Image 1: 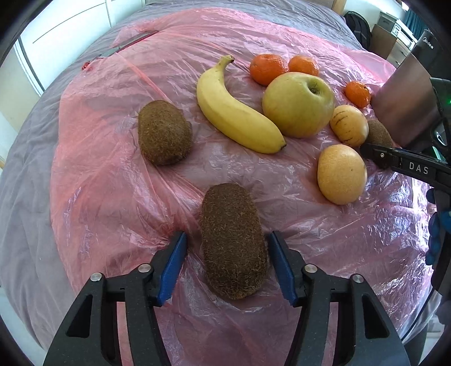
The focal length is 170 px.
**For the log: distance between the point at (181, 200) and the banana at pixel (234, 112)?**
~0.080 metres

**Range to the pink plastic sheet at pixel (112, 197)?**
Estimated at 0.102 metres.

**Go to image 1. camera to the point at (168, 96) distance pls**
Around 0.151 metres.

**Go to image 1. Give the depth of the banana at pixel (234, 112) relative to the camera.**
The banana at pixel (234, 112) sits about 0.130 metres away.

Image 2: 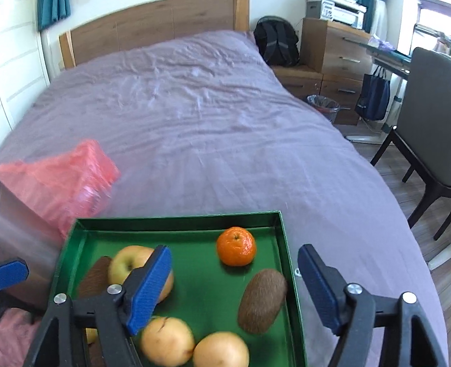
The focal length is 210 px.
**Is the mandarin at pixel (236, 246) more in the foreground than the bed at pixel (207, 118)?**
yes

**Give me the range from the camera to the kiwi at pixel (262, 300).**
About 0.167 metres from the camera.

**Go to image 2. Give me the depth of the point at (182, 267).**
Roughly 0.226 metres from the viewpoint.

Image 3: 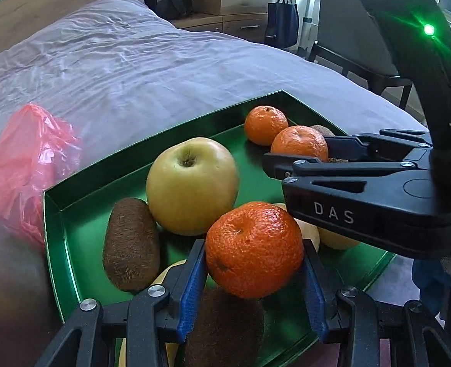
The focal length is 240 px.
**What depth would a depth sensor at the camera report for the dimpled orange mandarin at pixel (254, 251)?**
It's 0.090 metres away.

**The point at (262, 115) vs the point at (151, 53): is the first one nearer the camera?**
yes

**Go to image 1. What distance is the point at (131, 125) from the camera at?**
The depth is 0.132 metres.

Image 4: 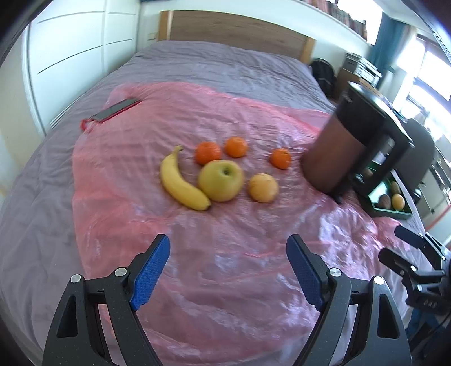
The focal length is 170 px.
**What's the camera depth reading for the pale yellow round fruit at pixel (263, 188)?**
Approximately 0.282 metres.

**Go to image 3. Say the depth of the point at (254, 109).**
Approximately 0.239 metres.

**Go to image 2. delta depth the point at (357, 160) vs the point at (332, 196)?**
Depth difference is 0.079 metres.

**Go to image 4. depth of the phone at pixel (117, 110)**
The phone at pixel (117, 110) sits about 0.405 metres away.

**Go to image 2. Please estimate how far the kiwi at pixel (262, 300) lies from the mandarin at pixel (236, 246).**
It comes to 0.064 metres.

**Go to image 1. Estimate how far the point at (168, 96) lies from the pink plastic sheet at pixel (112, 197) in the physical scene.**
roughly 0.114 metres

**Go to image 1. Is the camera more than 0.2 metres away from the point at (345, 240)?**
no

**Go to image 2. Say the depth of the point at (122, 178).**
Around 0.336 metres.

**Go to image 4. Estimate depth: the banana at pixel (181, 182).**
0.263 metres.

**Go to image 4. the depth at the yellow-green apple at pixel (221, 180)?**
0.255 metres from the camera.

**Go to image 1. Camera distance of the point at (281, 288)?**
Roughly 0.074 metres from the viewpoint.

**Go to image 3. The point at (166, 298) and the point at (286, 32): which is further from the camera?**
I'd go with the point at (286, 32).

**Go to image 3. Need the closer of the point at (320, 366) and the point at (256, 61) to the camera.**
The point at (320, 366), it seems.

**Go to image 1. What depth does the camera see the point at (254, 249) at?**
Somewhere near 0.090 metres.

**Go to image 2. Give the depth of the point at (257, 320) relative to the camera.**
0.156 metres, roughly.

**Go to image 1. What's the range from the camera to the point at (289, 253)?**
Close to 0.084 metres.

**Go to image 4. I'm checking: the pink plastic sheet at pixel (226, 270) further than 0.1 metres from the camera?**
yes

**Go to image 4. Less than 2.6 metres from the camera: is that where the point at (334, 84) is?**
yes

